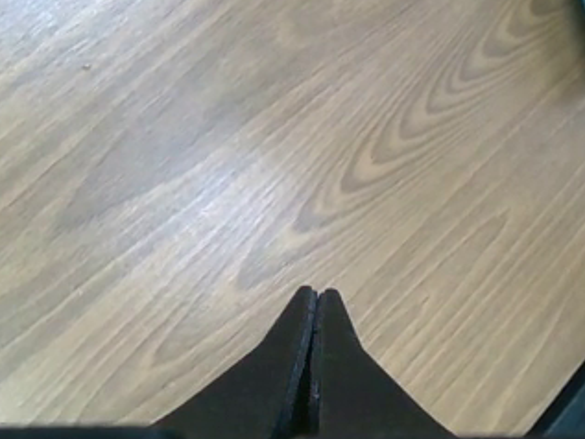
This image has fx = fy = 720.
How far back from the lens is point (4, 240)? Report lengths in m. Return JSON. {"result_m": 0.26}
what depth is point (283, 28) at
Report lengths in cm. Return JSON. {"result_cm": 31}
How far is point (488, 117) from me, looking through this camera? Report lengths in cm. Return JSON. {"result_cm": 37}
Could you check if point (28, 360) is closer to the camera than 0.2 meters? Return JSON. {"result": false}
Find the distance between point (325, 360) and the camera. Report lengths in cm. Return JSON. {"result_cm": 10}
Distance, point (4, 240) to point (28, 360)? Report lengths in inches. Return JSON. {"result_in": 2}
